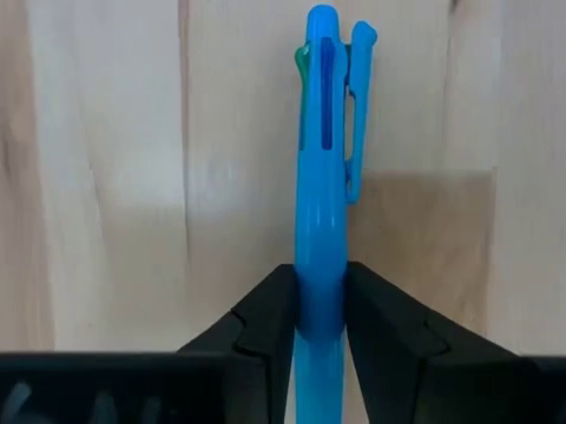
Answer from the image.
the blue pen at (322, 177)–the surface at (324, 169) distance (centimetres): 0.2
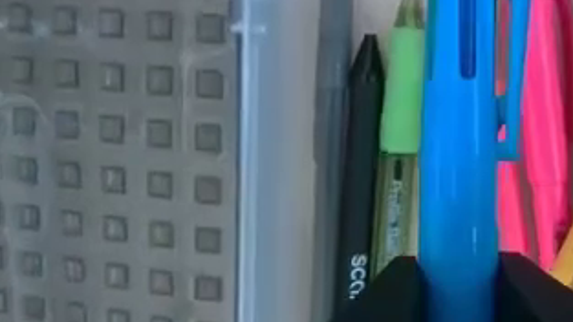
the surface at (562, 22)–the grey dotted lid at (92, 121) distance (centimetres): 15.0
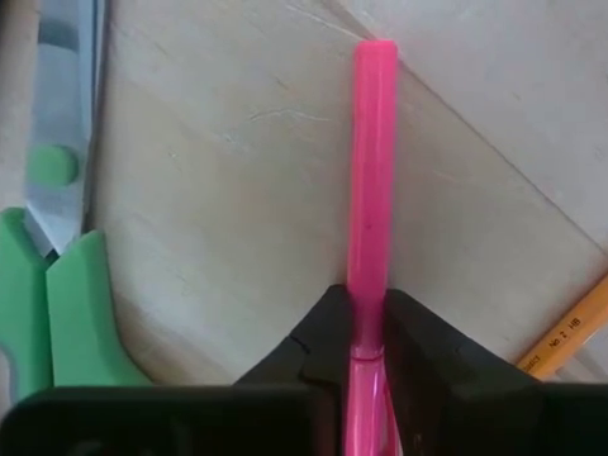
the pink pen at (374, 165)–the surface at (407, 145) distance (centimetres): 0.9
